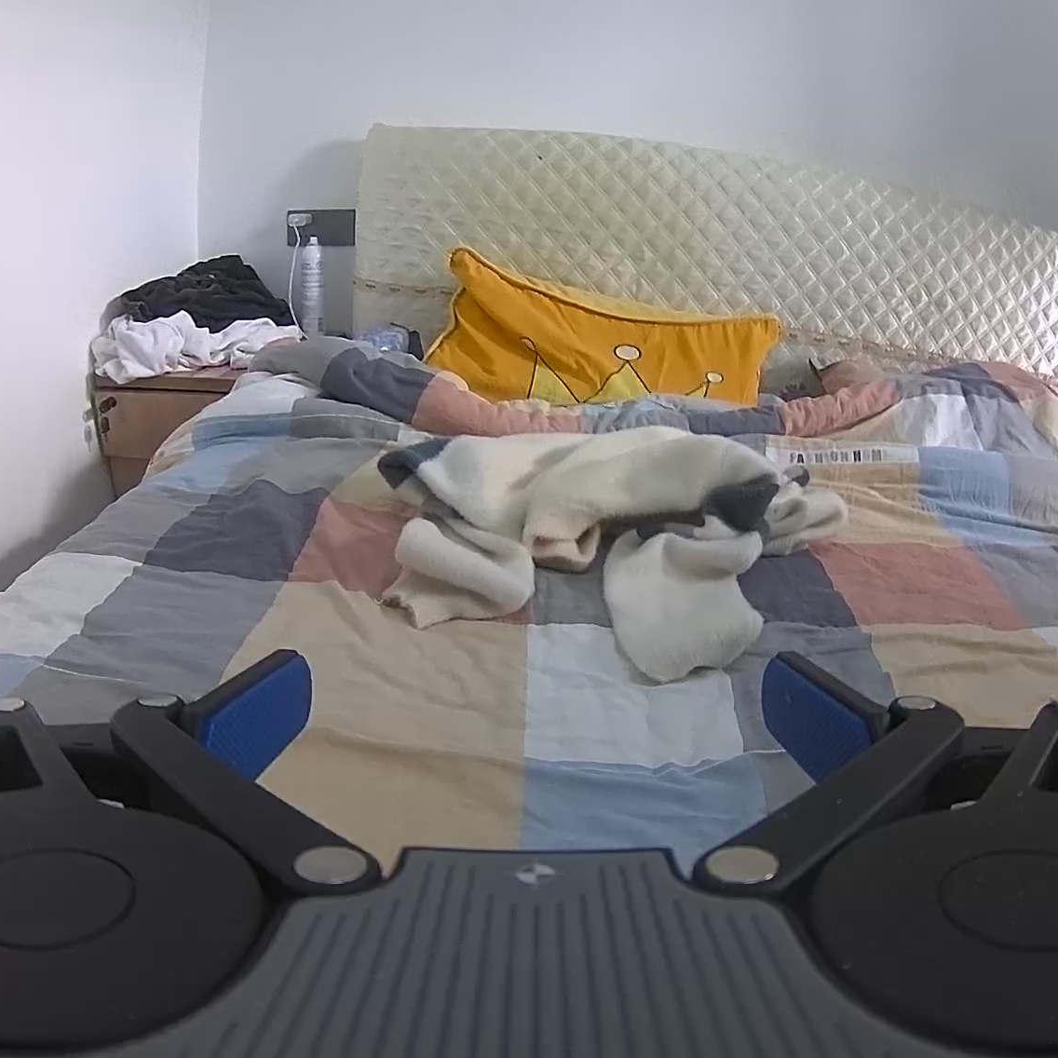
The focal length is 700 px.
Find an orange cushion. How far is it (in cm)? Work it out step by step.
Location: (603, 347)
Edges: (448, 317), (759, 384)
Span in the image = √((759 − 448)² + (384 − 317)²) = 318 px
Actual span ≈ 60.6 cm
Depth = focal length × actual span / span in the image = 700 × 60.6 / 318 = 133.4 cm
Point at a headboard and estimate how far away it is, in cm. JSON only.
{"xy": [737, 276], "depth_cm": 136.5}
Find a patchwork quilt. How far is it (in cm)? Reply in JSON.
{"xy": [392, 732], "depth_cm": 48.3}
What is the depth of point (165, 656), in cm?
52.0
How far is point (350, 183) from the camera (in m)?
1.499
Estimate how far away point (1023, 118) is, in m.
1.247
